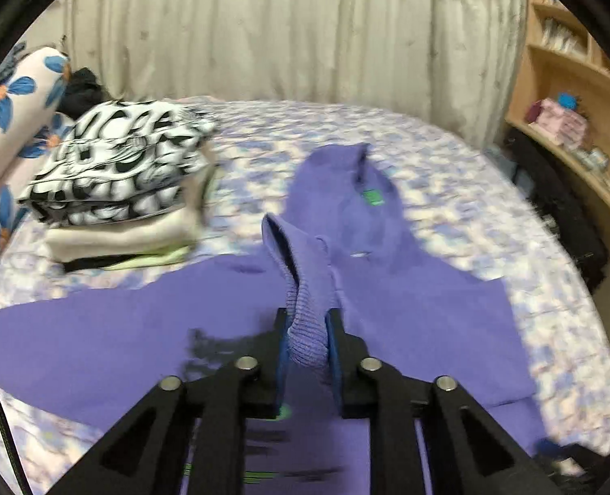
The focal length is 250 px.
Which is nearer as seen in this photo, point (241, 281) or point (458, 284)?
point (241, 281)

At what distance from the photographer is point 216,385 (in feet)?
0.200

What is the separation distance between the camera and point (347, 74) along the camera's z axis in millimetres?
962

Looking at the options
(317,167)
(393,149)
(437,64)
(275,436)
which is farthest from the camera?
(437,64)

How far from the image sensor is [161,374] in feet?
0.619

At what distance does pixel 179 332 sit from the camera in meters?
0.226

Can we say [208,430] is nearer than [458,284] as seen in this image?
Yes

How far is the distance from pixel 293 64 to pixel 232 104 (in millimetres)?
352

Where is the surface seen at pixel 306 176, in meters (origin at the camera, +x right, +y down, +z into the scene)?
(0.002, -0.125, 0.428)

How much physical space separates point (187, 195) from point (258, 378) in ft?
1.007

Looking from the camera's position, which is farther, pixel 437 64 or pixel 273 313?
pixel 437 64

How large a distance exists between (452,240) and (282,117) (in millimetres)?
637

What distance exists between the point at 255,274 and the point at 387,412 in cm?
25.5

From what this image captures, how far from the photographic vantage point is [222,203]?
405 mm

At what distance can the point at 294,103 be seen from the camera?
0.934 meters

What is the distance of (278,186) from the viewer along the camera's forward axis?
44.5 centimetres

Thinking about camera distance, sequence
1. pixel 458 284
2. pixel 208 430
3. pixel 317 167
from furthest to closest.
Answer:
1. pixel 317 167
2. pixel 458 284
3. pixel 208 430

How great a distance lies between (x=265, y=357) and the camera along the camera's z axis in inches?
3.08

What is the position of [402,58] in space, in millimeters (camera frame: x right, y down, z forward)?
(461, -901, 860)

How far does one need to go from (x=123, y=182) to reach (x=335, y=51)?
1097mm

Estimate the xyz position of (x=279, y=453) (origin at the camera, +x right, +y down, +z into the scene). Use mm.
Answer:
(-22, 175, 158)

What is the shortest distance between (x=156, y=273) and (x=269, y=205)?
0.210 meters

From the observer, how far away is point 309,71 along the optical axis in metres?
0.955
